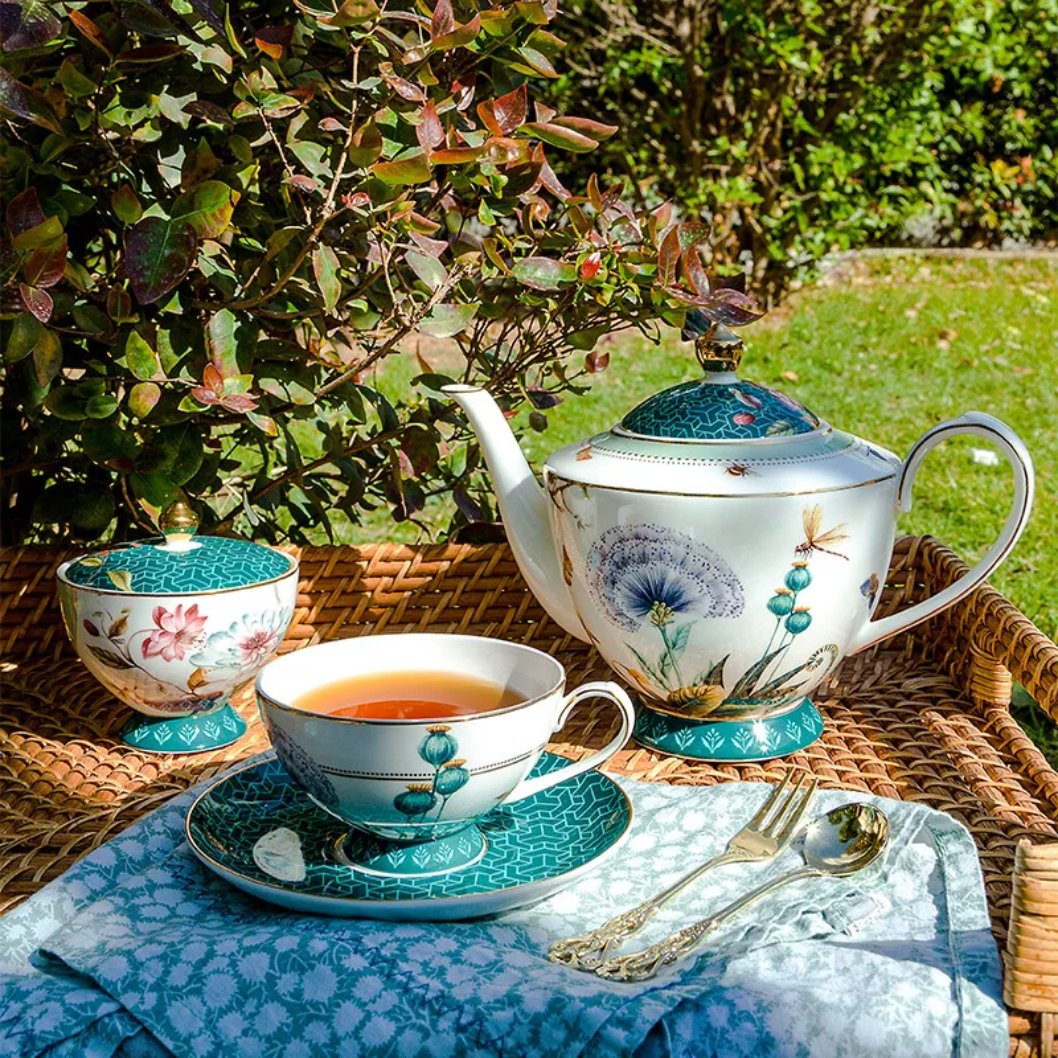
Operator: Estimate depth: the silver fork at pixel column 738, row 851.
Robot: 28.0 inches
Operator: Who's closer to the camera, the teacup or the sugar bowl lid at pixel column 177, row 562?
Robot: the teacup
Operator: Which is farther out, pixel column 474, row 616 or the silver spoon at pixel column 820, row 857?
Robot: pixel column 474, row 616
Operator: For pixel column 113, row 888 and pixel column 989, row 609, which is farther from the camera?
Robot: pixel column 989, row 609
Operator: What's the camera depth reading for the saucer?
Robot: 26.8 inches
